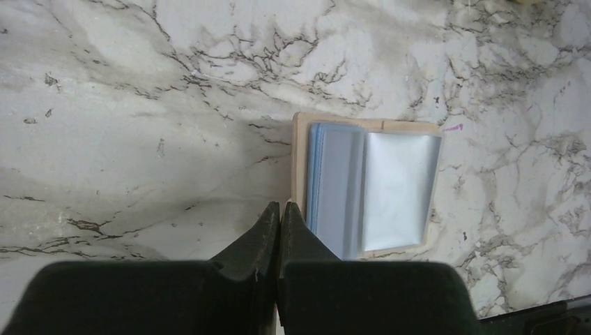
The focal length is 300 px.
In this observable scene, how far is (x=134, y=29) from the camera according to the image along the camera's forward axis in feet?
0.484

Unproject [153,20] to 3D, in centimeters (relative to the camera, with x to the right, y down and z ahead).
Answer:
(-7.3, -7.6, 15.1)

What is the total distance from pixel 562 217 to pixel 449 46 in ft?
0.970

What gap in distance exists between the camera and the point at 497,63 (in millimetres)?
282

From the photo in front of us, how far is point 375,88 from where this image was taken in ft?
0.721

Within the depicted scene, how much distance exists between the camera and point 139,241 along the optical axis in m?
0.160

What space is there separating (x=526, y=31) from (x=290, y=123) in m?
0.276

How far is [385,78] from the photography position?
0.223 m

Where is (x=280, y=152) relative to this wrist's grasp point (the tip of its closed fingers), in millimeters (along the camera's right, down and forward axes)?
(-4, -30, 43)

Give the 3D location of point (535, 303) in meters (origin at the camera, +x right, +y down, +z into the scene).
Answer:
(0.298, 0.167, 0.375)

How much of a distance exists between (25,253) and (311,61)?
182 mm

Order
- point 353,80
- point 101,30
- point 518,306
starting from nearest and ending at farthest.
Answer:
1. point 101,30
2. point 353,80
3. point 518,306

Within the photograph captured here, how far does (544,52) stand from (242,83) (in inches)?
13.14

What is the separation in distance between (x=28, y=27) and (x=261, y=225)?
0.439 feet

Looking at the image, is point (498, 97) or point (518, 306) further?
point (518, 306)

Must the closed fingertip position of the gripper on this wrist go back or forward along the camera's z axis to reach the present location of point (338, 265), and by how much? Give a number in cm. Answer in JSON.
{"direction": "back", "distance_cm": 11.5}

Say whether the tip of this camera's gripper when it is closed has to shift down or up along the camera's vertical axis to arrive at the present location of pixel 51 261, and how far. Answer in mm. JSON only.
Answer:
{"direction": "down", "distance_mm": 25}

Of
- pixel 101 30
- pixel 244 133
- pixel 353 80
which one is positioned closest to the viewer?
pixel 101 30

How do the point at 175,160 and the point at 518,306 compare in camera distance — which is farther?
the point at 518,306

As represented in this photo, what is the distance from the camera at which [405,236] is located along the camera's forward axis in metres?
0.222

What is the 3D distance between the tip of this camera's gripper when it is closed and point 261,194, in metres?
0.043

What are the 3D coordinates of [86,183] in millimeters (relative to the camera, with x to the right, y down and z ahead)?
(-104, 6, 147)

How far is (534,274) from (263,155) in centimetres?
38.3

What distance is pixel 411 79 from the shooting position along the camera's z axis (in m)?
0.235

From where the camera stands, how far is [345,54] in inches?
8.05

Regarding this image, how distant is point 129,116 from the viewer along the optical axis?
15.1 cm

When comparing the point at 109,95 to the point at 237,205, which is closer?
the point at 109,95
